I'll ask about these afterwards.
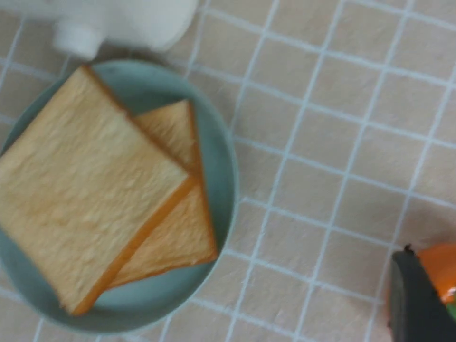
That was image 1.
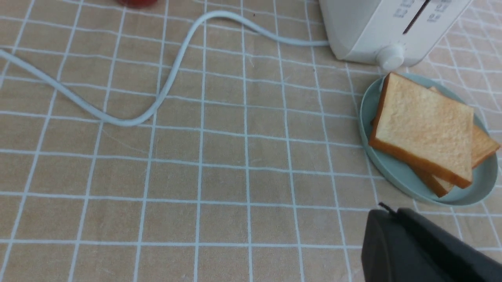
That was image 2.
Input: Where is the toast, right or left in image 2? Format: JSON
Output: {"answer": "right"}
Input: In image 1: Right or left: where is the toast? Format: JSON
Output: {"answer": "left"}
